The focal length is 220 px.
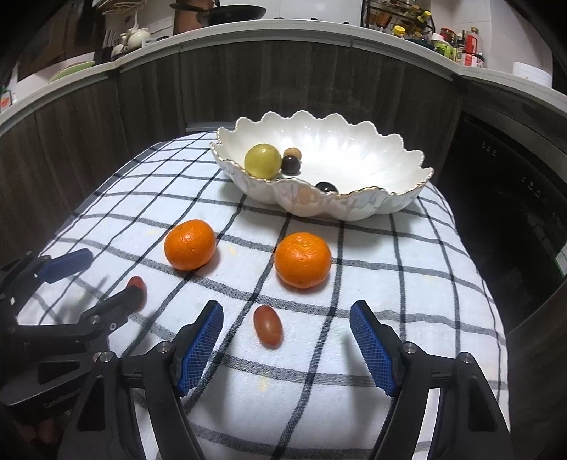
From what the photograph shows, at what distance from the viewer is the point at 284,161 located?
0.28m

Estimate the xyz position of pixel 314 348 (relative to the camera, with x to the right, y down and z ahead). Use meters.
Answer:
(0.019, 0.071, 0.135)

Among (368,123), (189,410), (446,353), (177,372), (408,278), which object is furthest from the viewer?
(368,123)

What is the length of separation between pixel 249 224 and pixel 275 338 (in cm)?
12.9

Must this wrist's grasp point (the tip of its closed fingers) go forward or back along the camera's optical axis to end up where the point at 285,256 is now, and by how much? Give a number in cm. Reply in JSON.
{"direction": "forward", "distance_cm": 3.1}

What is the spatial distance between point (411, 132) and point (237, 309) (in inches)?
30.26

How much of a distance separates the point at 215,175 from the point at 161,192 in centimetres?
8.3

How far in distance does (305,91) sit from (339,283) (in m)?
0.66

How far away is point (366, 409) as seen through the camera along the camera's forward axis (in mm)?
102

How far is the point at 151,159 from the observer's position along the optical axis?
339 millimetres

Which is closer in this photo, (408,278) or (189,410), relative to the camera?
(189,410)

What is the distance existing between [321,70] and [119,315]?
744 mm

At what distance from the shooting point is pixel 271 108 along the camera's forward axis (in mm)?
634

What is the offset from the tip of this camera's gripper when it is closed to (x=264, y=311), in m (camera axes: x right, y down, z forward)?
(-0.016, 0.009, 0.011)

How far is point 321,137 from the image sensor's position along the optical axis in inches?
14.02

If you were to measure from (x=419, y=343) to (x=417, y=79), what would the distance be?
29.45 inches

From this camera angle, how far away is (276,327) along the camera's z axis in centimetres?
13.2

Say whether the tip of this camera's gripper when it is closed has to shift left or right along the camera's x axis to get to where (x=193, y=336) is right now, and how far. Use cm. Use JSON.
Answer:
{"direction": "left", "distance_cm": 4.2}

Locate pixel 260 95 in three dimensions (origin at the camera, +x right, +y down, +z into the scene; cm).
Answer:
(-8.8, -49.5, 60.4)

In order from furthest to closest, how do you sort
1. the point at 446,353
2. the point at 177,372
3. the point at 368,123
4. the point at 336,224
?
the point at 368,123, the point at 336,224, the point at 446,353, the point at 177,372

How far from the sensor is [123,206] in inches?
9.31

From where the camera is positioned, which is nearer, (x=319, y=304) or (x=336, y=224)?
(x=319, y=304)

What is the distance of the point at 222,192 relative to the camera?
26.6 cm

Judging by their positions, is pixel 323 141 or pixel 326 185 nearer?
pixel 326 185

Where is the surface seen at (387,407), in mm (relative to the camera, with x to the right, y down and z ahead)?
(66, 107, 101)

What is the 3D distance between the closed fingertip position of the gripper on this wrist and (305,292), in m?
0.04

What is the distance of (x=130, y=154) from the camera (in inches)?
32.04
